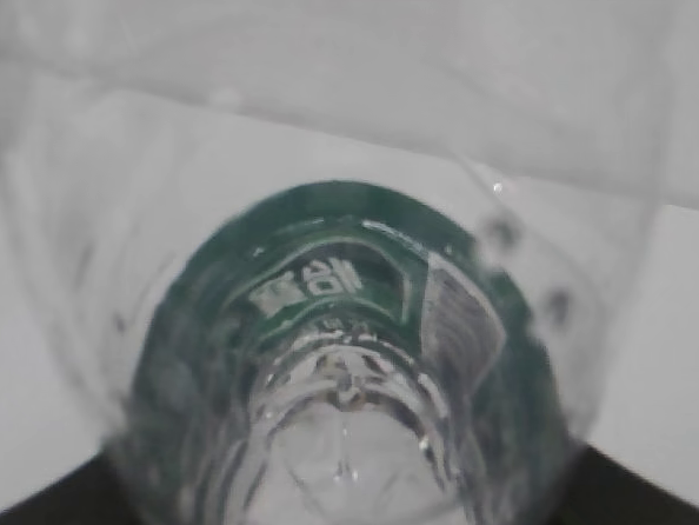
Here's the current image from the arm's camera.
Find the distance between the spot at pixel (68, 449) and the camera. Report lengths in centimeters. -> 32.5 cm
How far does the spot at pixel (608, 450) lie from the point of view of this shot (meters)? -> 0.343 m
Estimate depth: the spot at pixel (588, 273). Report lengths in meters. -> 0.452 m
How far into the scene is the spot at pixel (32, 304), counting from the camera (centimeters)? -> 39.6 cm
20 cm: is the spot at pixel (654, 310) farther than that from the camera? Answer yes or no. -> yes
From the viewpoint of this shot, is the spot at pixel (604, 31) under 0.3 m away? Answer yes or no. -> no
